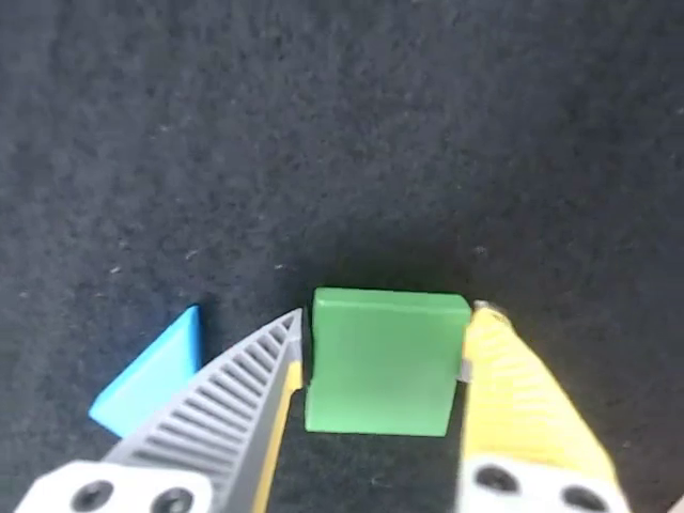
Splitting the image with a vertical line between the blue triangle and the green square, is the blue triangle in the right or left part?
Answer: left
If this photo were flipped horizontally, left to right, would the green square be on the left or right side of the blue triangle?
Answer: left
